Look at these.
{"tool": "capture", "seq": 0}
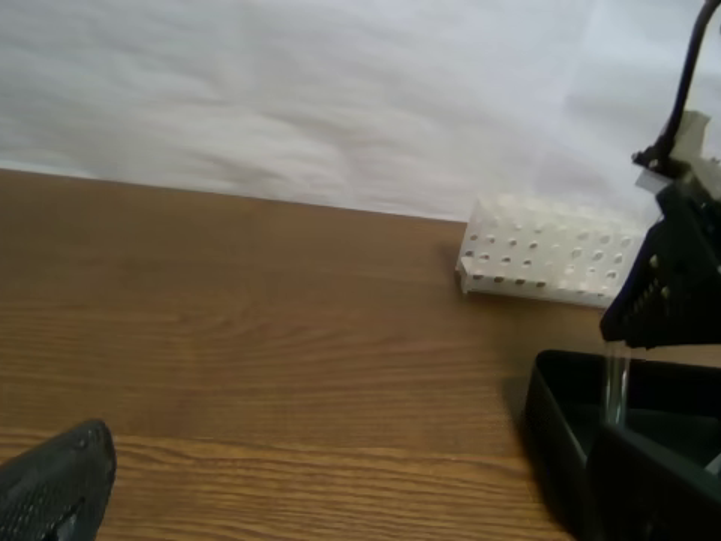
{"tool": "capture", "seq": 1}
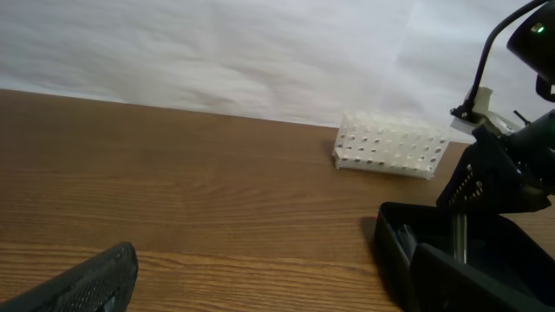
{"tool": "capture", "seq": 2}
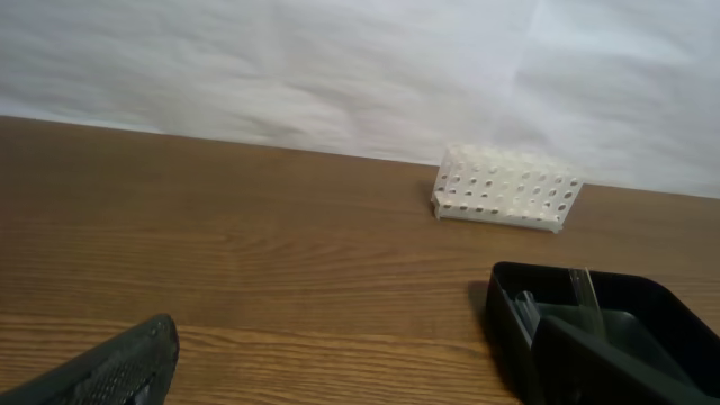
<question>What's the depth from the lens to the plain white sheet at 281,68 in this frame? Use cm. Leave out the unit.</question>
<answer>56.4</answer>
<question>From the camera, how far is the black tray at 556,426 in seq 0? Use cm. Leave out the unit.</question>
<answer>30.9</answer>
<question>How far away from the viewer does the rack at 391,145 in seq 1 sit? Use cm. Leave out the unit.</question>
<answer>47.6</answer>
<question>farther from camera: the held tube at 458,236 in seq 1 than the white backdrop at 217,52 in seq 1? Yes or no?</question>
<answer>No</answer>
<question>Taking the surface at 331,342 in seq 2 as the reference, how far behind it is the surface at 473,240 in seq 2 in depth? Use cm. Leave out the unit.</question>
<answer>16.4</answer>
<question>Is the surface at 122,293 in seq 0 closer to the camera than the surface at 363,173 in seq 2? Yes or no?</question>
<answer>Yes</answer>
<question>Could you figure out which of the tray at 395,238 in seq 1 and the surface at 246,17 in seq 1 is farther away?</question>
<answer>surface at 246,17 in seq 1</answer>
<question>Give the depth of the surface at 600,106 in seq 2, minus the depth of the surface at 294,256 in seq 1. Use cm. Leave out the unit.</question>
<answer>29.4</answer>
